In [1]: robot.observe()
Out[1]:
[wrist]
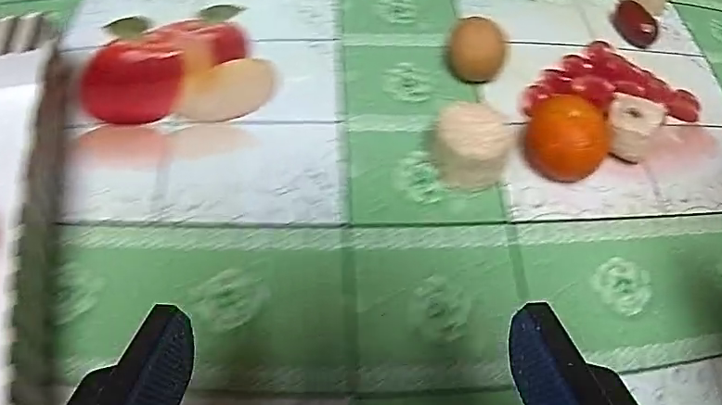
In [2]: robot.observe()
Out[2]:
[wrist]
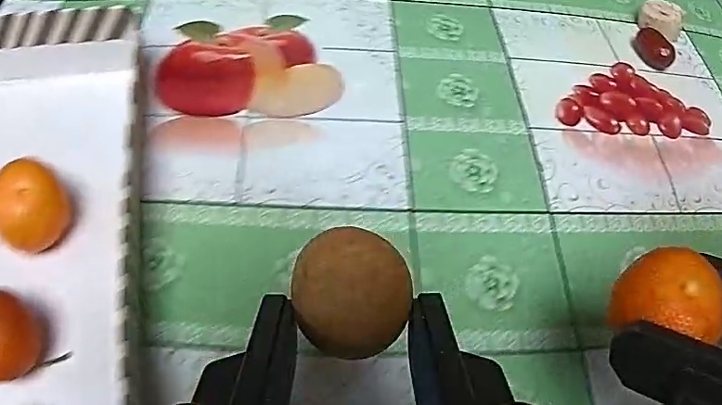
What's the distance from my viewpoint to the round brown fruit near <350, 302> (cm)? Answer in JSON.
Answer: {"result_cm": 10.8}
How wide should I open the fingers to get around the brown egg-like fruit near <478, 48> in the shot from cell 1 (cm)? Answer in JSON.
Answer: {"result_cm": 2.6}
